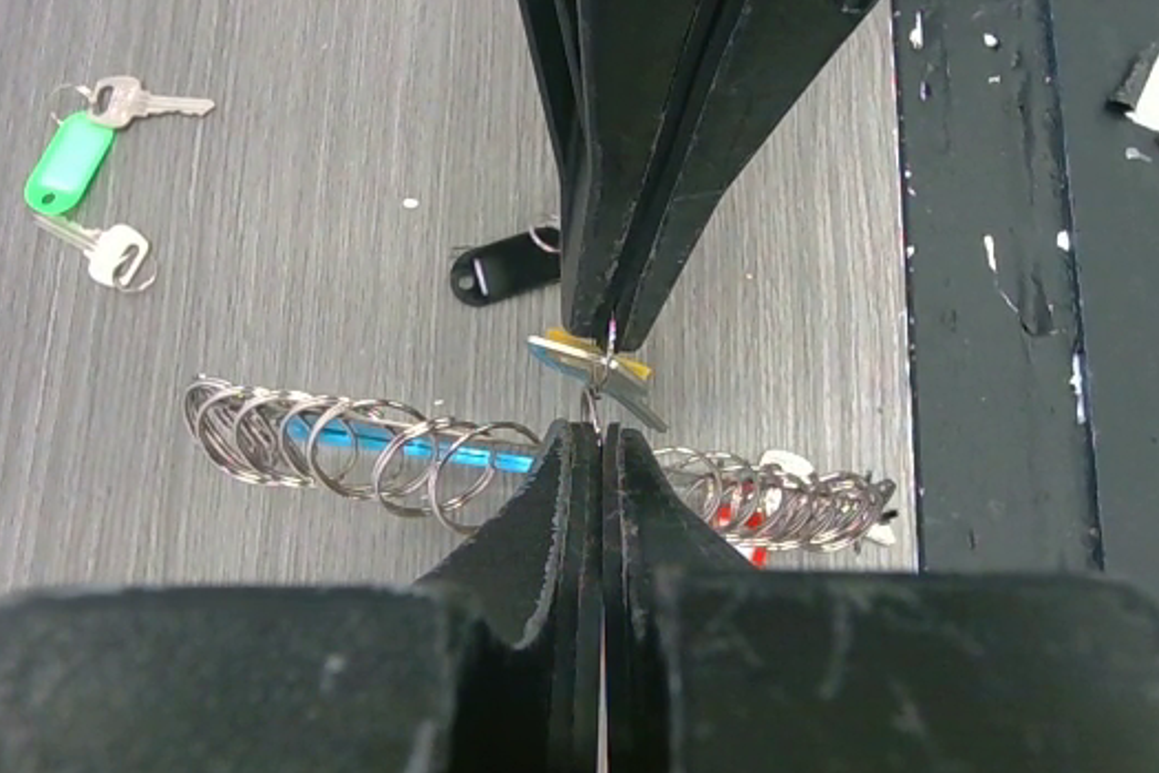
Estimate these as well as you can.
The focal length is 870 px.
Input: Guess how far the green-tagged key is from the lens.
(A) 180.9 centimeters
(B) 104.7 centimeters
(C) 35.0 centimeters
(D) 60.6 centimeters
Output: C
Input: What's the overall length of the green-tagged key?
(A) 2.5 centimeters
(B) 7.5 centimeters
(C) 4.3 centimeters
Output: C
